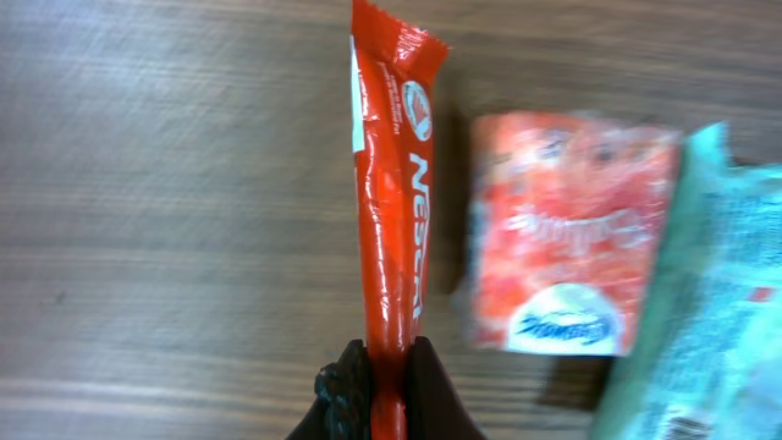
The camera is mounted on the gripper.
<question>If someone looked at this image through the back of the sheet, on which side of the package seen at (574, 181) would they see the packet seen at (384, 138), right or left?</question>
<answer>right</answer>
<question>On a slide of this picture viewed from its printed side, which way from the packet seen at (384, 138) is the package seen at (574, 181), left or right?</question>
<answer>right</answer>
